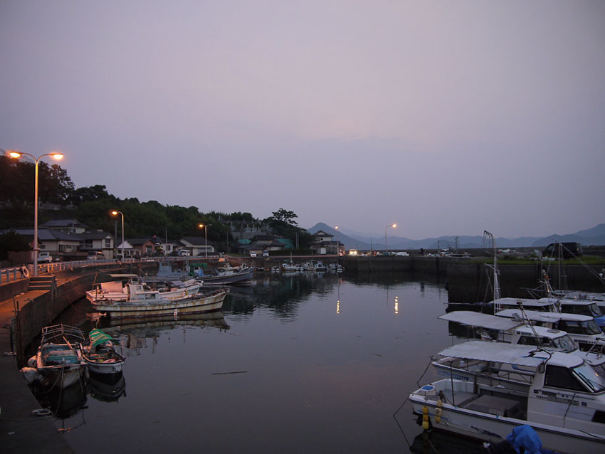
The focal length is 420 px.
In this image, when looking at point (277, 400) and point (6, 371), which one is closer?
point (6, 371)

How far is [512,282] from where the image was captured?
36219 mm

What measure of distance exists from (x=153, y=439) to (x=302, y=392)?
580 centimetres

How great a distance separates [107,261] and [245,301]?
30086 millimetres

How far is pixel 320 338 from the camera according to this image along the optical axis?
2527 centimetres

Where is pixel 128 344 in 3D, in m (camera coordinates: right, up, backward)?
(-9.89, -6.70, -23.95)

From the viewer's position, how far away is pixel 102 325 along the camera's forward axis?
2902 cm

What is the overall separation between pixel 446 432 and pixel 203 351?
13.8 meters

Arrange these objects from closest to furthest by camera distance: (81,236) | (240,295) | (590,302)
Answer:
(590,302), (240,295), (81,236)

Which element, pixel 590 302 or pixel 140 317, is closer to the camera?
pixel 590 302

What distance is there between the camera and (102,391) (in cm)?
1592

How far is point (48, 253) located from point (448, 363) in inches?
2534

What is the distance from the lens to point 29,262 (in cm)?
4712

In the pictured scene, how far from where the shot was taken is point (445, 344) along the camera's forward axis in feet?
77.7

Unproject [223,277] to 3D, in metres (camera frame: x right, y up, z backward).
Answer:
(-10.73, -6.85, -57.50)

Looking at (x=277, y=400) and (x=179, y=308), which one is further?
(x=179, y=308)

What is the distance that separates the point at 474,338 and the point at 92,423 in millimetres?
19389

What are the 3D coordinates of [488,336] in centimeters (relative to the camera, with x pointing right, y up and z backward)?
(816, -479, -1847)

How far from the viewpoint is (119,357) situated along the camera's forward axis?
1691cm

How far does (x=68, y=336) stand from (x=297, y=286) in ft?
120

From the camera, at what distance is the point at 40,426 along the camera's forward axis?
9.12 metres

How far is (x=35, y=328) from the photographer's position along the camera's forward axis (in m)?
22.1

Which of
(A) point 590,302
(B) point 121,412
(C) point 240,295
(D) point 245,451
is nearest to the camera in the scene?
(D) point 245,451
